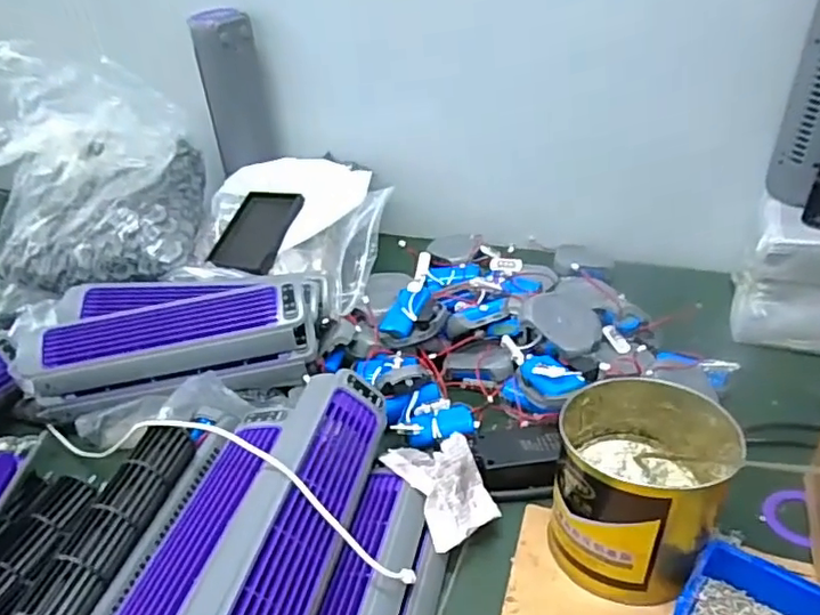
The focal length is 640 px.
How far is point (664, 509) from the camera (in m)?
0.440
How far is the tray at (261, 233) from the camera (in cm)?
83.3
